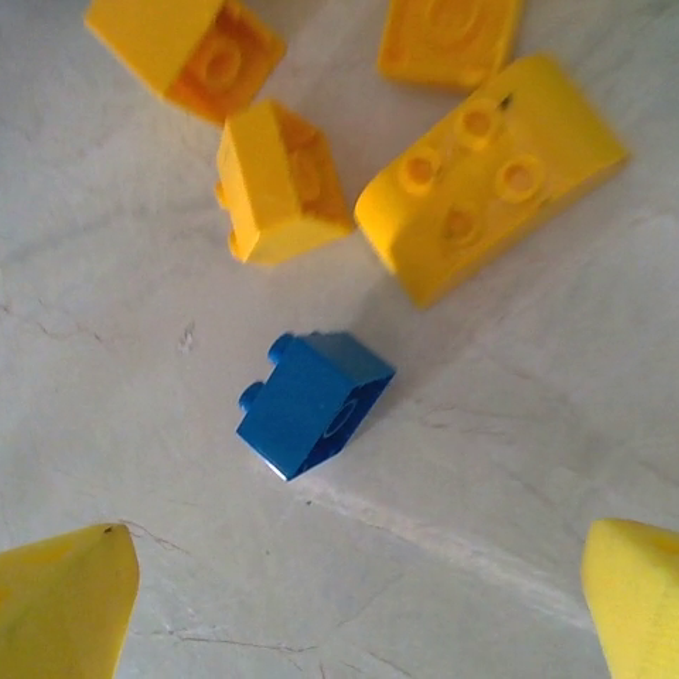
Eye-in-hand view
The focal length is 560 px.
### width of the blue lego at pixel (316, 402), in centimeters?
About 4.2cm.

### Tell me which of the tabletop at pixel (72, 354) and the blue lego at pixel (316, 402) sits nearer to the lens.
The blue lego.

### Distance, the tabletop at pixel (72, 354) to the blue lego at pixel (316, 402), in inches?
About 4.8in.

